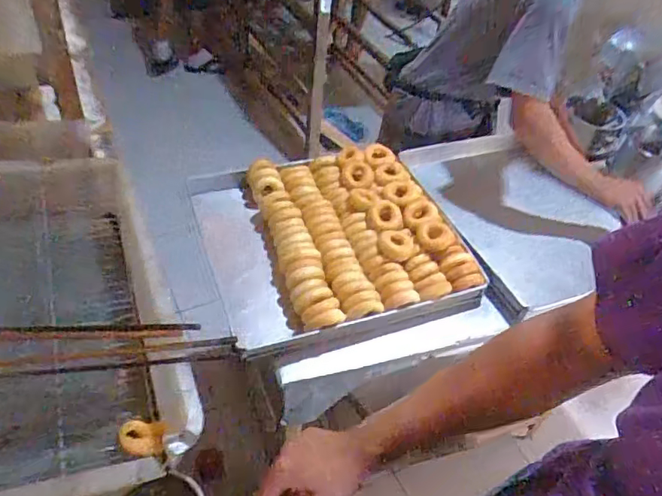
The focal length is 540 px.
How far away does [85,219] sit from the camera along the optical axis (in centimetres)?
100.8

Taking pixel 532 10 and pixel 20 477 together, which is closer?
pixel 20 477

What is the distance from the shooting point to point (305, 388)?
94.3cm

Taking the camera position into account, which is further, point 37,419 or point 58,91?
point 58,91

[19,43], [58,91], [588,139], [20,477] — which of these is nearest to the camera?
[20,477]

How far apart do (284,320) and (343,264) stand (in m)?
0.152

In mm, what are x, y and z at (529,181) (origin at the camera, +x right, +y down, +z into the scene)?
(523, -176, 1413)

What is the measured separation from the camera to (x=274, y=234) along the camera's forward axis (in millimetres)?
1080

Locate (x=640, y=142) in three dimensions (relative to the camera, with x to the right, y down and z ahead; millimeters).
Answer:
(1238, -423, 2140)

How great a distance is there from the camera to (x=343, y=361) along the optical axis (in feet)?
3.125

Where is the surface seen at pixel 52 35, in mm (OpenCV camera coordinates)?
(-504, -384, 968)

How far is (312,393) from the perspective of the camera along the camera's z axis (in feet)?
3.128

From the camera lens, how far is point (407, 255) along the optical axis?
1053mm

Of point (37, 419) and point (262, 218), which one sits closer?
point (37, 419)

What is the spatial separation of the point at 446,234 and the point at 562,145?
1.662 metres

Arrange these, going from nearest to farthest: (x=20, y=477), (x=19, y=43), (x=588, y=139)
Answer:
1. (x=20, y=477)
2. (x=19, y=43)
3. (x=588, y=139)

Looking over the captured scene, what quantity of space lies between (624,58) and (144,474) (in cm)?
255.5

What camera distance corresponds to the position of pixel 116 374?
0.773 meters

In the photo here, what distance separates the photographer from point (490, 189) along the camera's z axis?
1.386m

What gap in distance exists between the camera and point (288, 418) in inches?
37.97

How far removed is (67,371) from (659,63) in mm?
2664

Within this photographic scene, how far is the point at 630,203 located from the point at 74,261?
1.962 m

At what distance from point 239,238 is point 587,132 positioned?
2.075m
